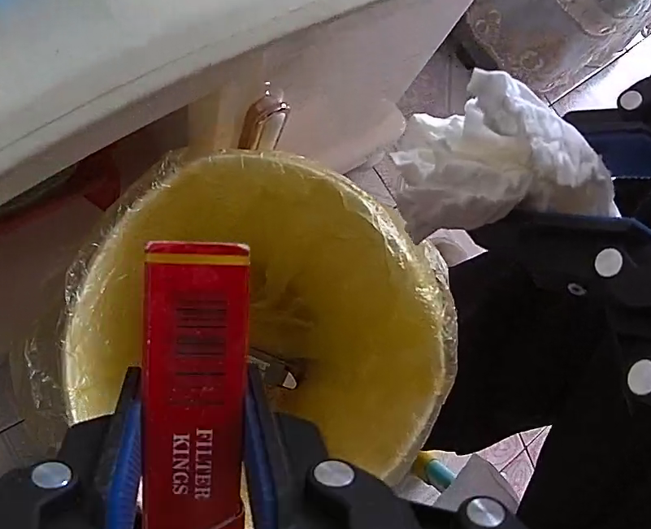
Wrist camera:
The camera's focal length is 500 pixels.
Query: What's the difference between how far the red cigarette pack seen at (196, 405) is and how far the point at (93, 518) is from the camera (metres)?
Result: 0.040 m
Query: What's the difference between how far the point at (310, 20) is and how far the point at (201, 519) is from the camera (metres)?
Result: 0.059 m
Query: What's the difference between how far the point at (3, 6) is and how far the point at (2, 516) is from the camera (metres)?
Result: 0.073 m
Query: how far between the point at (295, 262) and the red cigarette pack seen at (196, 405)
Use metres.
Result: 0.329 m
Query: Please estimate how far the point at (201, 519) lies from the point at (314, 401). Use metres.
Result: 0.374 m
Query: camera to the point at (295, 262) distance pls
Use metres.
Result: 0.433 m
Query: What is the Euclidean distance between the point at (2, 516) and the point at (310, 20) (metres)?
Result: 0.171 m
Query: Please report the distance between the lens and the point at (314, 401). Use metres.
Result: 0.472 m
